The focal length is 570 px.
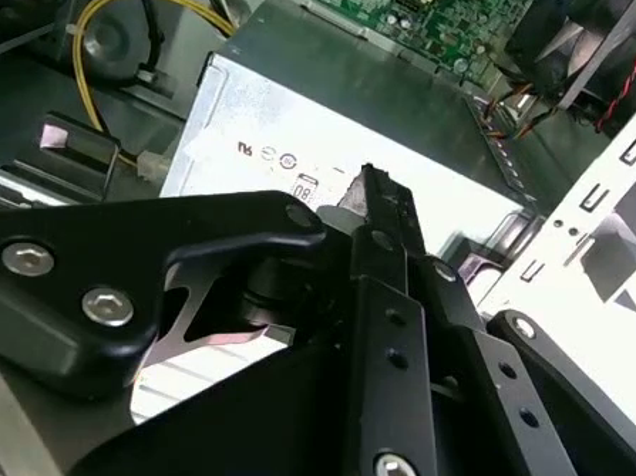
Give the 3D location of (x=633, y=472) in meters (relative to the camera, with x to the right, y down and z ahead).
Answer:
(0.052, 0.038, 0.089)

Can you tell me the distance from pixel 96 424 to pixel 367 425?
0.034 metres

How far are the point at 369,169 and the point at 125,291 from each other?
0.100m

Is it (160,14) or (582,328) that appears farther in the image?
(582,328)

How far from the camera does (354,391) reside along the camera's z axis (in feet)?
0.243

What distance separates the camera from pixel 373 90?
0.258 meters

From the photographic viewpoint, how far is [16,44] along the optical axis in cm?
30.6

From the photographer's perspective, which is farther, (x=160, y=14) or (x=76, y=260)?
(x=160, y=14)

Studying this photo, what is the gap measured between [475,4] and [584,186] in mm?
159

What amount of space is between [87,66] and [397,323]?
0.328 meters

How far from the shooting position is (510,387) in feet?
0.292

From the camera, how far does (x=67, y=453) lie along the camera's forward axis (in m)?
0.066

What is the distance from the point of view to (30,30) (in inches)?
12.32

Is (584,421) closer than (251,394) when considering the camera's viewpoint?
No

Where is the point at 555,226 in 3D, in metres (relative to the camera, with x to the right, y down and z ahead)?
(0.091, -0.004, 0.212)

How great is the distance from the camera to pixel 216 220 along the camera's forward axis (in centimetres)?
10.4

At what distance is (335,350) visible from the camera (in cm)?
9.2

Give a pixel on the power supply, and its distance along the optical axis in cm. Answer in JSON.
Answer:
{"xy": [309, 130], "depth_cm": 21.3}
